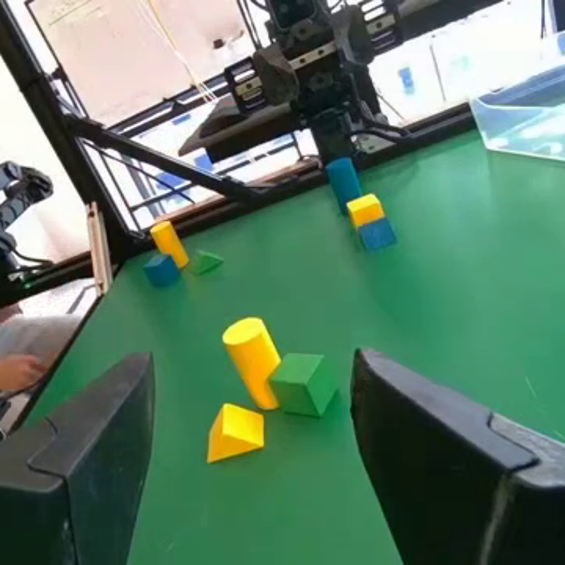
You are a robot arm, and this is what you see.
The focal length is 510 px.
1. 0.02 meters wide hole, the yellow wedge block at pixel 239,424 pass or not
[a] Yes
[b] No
[b]
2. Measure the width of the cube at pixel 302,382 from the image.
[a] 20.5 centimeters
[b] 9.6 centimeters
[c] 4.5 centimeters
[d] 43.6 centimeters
[c]
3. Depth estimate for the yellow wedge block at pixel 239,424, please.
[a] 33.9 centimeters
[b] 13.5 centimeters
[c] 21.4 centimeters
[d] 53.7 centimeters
[a]
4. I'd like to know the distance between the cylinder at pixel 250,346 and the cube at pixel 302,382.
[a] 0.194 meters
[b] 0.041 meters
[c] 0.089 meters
[b]
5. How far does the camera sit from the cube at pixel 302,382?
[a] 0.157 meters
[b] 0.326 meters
[b]
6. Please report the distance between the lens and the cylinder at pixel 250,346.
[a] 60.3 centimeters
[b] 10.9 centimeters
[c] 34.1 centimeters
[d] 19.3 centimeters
[c]
